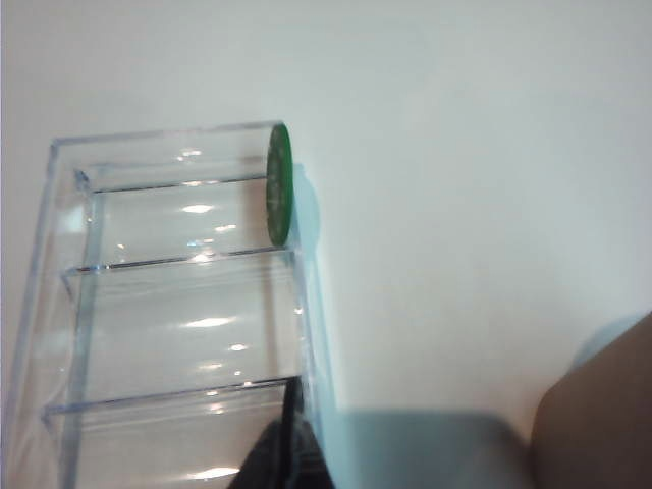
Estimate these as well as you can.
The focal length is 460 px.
Give the depth of the surface at x=609, y=85 relative to the camera.
(A) 21 cm
(B) 37 cm
Answer: A
Depth estimate for the surface at x=492, y=82, please.
(A) 37 cm
(B) 21 cm
(C) 66 cm
(D) 12 cm
Answer: B
Please report the distance between the lens and the surface at x=420, y=125.
(A) 19 cm
(B) 36 cm
Answer: A
How far is it from the surface at x=574, y=397 over to the surface at x=420, y=125?
(A) 23 cm
(B) 12 cm
Answer: B
What's the camera's distance to the surface at x=181, y=364?
(A) 14 cm
(B) 31 cm
Answer: A
